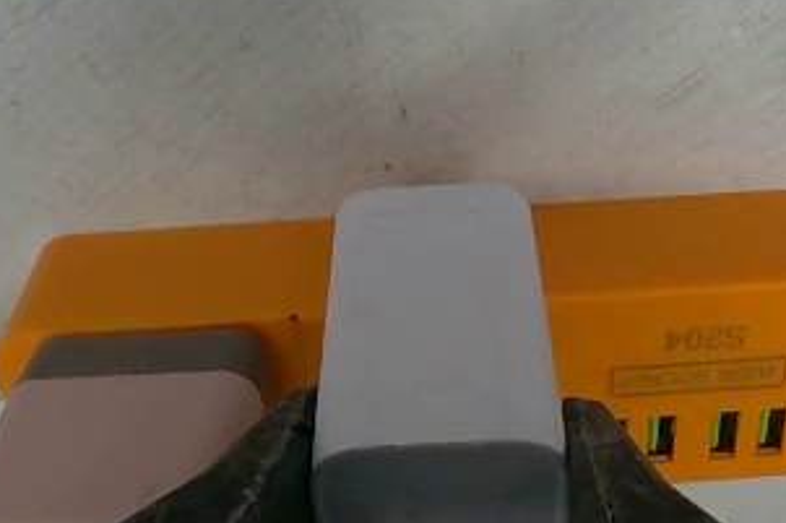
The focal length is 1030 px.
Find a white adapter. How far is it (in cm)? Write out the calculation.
Position in the image: (438, 425)
Opposite edges: (316, 444), (560, 434)
Apparent span = sqrt((560 - 316)^2 + (444 - 434)^2) = 244 px
Actual span: about 2.9 cm
Distance = focal length * actual span / apparent span = 1030 * 2.9 / 244 = 12.2 cm
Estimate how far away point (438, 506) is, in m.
0.12
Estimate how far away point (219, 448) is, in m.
0.15
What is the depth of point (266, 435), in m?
0.12
